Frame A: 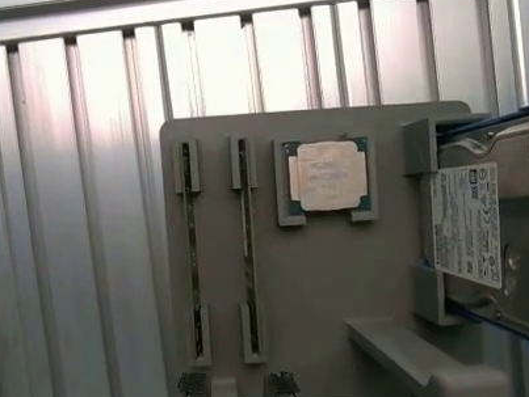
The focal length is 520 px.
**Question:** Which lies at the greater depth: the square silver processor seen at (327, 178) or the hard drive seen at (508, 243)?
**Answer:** The square silver processor

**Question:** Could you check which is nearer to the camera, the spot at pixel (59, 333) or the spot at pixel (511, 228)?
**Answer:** The spot at pixel (511, 228)

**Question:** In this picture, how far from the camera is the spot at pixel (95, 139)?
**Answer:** Around 0.343m

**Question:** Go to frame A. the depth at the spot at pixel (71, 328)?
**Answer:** Around 0.338m

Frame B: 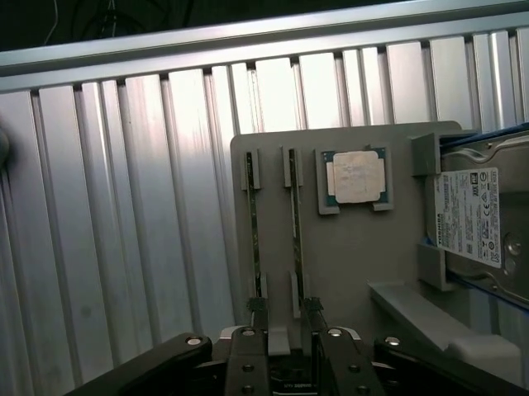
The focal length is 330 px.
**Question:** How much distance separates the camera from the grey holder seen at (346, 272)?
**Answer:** Around 0.292m

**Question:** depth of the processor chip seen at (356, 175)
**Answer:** Around 0.275m

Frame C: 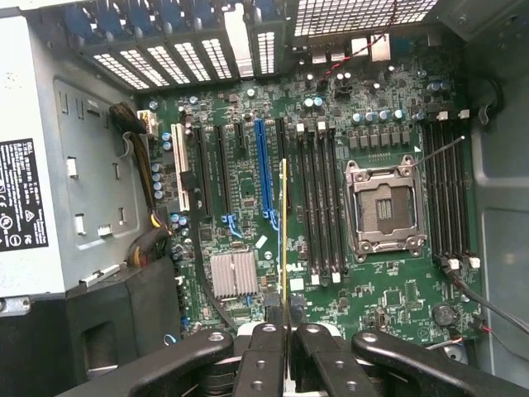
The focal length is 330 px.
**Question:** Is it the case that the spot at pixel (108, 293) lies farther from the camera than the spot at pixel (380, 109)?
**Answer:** No

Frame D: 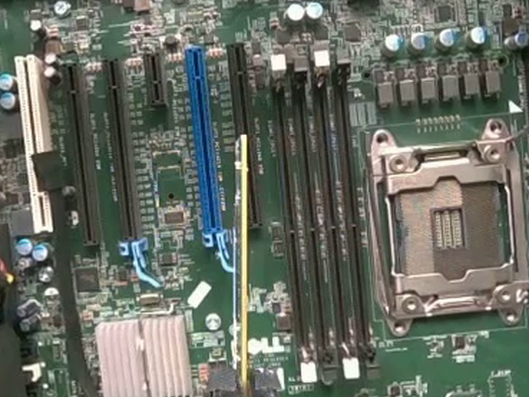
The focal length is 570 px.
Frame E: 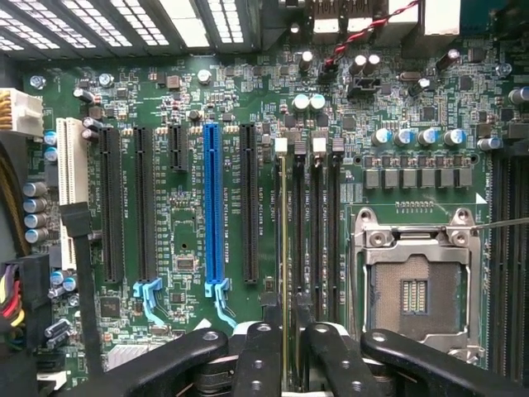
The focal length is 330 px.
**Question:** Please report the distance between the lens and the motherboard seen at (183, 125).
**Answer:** Around 0.184m

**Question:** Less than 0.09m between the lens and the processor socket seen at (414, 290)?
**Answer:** No

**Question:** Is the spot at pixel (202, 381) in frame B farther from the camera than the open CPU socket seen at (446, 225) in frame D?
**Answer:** No

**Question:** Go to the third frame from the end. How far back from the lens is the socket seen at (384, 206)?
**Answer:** Around 0.324m

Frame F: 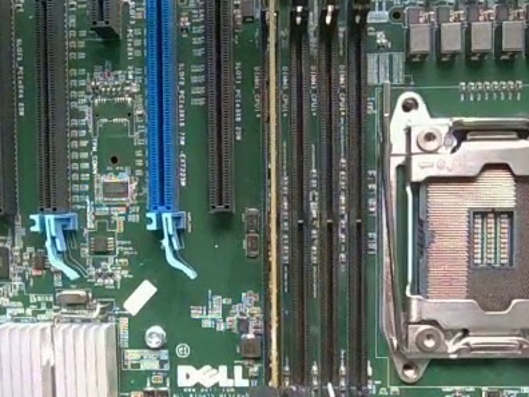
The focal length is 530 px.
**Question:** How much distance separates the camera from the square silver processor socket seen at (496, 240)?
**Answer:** Around 0.186m

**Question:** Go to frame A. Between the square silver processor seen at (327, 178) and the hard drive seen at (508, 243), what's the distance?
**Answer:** Around 0.115m

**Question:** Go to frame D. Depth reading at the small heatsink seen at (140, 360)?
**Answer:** Around 0.274m

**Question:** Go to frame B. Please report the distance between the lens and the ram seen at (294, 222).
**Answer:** Around 0.280m

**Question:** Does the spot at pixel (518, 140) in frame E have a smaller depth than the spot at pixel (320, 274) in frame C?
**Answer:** Yes

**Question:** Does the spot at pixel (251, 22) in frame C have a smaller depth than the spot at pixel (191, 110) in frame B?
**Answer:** Yes

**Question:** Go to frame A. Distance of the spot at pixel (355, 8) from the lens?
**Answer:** Around 0.363m

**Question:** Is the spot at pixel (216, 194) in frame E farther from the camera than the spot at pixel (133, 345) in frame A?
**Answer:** No

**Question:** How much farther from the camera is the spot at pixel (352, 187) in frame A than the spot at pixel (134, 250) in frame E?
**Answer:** 0.144m

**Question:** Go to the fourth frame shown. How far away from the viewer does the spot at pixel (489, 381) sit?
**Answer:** Around 0.294m

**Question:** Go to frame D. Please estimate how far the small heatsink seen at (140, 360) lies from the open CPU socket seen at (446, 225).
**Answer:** Around 0.166m

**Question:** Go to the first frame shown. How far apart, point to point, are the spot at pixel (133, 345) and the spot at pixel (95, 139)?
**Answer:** Around 0.143m

